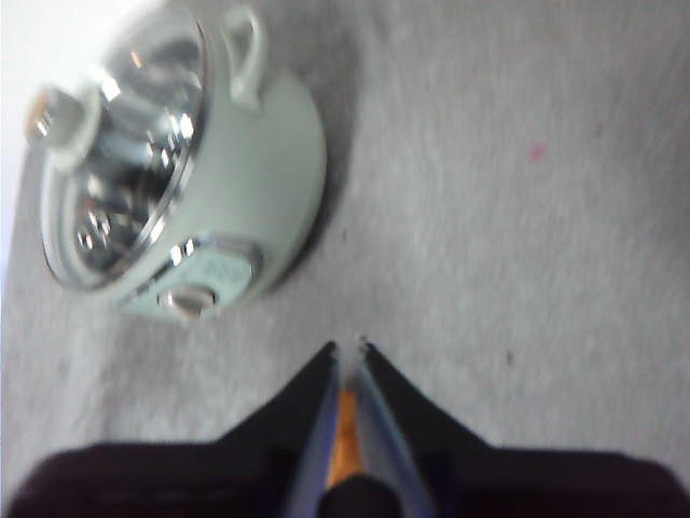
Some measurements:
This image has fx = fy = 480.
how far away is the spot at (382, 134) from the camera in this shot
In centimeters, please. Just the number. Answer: 40.0
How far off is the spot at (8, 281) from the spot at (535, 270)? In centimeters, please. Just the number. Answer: 94.9
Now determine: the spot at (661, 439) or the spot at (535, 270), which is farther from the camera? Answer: spot at (535, 270)
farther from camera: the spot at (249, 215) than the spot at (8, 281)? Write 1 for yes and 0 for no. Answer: 0
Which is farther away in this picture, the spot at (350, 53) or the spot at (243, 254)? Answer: spot at (350, 53)
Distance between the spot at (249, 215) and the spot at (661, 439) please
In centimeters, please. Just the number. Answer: 28.0
